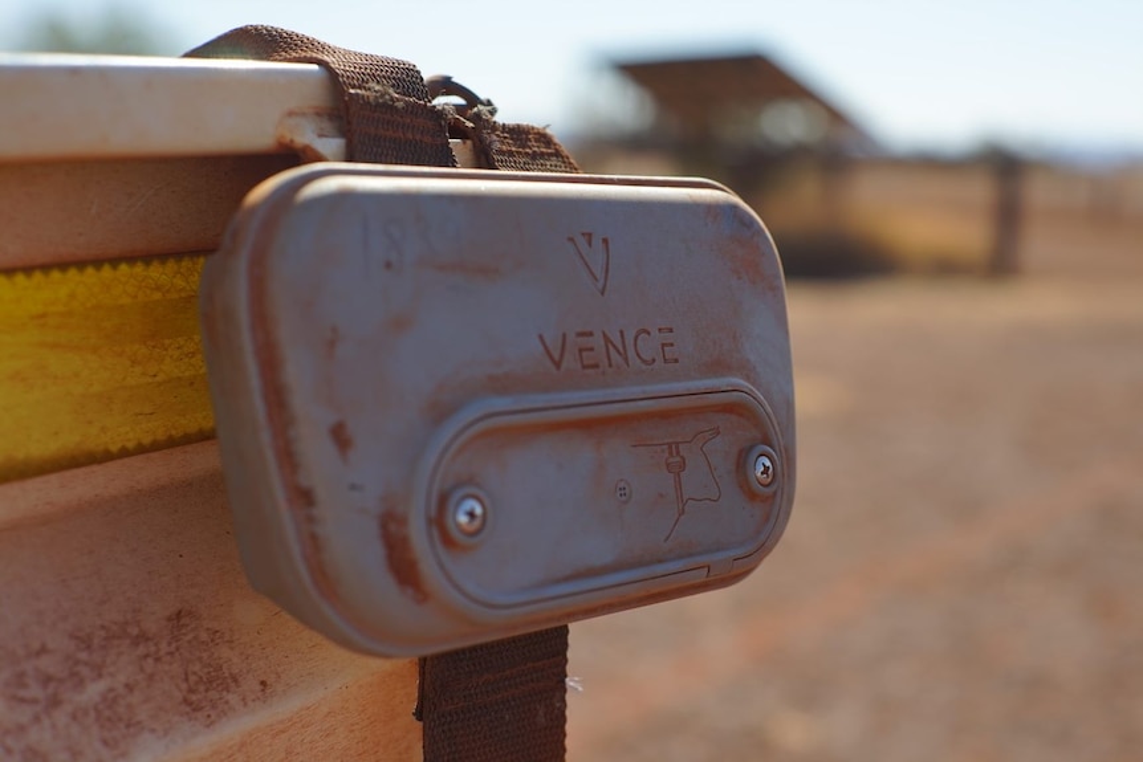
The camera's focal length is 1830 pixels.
How much is the width of the rounded metal casing at column 495, row 398?
a: 1240 mm
b: 138 mm
c: 288 mm
d: 597 mm

b

Give me the direct distance from the rounded metal casing at column 495, row 398 to the brown nylon strap at column 362, row 90.
a: 55 mm
b: 93 mm
c: 271 mm
d: 159 mm

b

